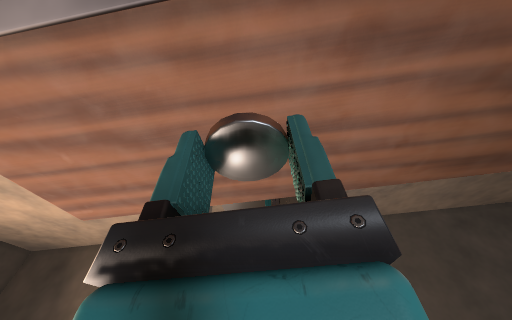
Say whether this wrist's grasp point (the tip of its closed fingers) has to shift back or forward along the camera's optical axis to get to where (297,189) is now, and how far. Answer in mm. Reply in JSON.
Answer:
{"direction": "back", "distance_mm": 25}

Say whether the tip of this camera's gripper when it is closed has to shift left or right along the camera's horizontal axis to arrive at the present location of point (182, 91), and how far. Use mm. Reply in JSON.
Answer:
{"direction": "left", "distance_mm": 77}

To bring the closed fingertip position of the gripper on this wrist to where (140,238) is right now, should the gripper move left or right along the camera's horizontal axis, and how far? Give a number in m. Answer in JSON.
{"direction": "left", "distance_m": 0.034}

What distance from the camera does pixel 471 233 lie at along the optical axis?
1.778m

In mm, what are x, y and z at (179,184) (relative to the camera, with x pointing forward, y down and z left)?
(91, 11, 36)

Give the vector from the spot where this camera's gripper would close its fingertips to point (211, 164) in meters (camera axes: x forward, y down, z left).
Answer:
(-0.001, 0.013, 0.024)

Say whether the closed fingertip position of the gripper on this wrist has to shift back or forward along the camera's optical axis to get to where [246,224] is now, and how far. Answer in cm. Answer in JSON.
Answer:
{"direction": "back", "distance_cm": 6.7}

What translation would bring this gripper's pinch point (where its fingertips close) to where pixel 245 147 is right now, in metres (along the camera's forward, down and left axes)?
(-0.016, 0.003, 0.000)

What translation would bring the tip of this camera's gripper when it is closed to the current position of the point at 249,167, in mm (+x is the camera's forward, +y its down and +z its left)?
(-4, 15, -2)

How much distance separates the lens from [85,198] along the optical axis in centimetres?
36.3

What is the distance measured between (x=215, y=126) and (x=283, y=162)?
51 millimetres

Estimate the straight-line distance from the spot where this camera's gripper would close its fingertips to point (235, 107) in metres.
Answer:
0.119

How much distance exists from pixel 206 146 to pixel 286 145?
0.049m

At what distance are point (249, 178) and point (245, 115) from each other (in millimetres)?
48

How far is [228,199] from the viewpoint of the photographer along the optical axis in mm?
383

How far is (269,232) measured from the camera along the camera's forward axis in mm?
61

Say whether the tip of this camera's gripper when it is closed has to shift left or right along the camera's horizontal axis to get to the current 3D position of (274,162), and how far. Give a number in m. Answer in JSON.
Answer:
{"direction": "right", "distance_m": 0.018}

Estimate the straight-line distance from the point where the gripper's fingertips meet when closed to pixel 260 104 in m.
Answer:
0.119

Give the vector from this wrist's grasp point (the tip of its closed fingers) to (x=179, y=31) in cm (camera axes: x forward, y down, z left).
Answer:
(4.6, -10.8, 6.4)

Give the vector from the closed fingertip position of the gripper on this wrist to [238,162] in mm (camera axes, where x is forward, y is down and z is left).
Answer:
(-8, 12, 5)
